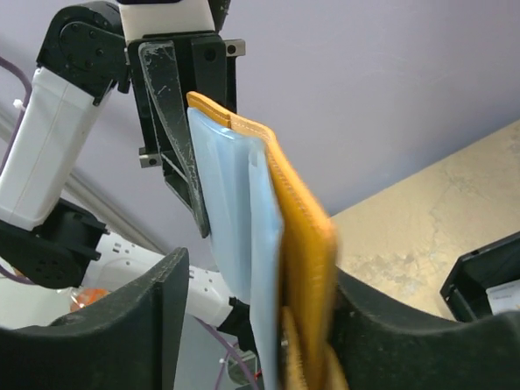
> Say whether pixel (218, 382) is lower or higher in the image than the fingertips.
Pixel (218, 382) is lower in the image.
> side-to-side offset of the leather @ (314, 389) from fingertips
Roughly 2.0 centimetres to the right for the leather @ (314, 389).
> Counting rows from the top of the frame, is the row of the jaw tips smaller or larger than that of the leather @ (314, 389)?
The row number is smaller for the jaw tips.
